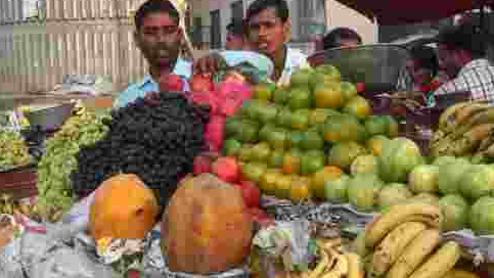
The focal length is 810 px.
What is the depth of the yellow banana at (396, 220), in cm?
215.8
